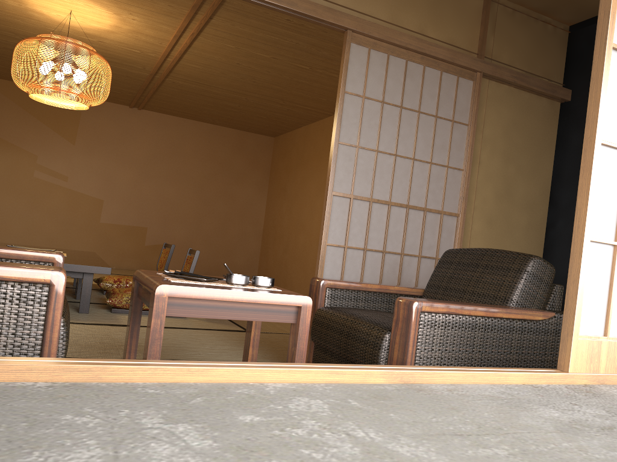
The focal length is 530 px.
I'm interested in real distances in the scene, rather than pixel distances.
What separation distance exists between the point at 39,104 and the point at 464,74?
6514 mm

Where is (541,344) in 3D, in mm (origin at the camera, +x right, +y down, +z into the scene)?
(949, 418, 2171)

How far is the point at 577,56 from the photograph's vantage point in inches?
163

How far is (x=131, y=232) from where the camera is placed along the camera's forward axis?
827cm

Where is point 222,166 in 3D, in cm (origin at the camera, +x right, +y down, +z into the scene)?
(-142, -125, 884)

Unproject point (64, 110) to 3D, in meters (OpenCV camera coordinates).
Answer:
(-3.57, -1.91, 7.81)

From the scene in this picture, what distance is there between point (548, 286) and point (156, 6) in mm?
3770

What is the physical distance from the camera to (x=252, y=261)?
912 cm

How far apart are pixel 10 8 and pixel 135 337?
166 inches

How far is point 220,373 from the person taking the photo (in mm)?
1083

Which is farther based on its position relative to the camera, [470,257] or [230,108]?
[230,108]

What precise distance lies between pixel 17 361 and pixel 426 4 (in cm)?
319

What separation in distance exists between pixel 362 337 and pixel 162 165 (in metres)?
6.97

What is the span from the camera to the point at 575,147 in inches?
160

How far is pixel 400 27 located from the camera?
3.26 m

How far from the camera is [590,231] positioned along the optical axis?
5.04 feet

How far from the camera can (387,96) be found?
4.25 m

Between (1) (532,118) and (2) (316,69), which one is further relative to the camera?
(2) (316,69)

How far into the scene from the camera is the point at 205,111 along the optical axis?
790cm

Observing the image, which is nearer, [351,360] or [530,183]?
[351,360]

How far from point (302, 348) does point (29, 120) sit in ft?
24.0

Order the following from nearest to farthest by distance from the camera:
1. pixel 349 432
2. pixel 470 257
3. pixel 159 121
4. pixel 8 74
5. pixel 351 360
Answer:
pixel 349 432 → pixel 351 360 → pixel 470 257 → pixel 8 74 → pixel 159 121

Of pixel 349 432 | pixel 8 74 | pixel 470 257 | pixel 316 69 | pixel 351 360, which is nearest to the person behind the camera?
pixel 349 432
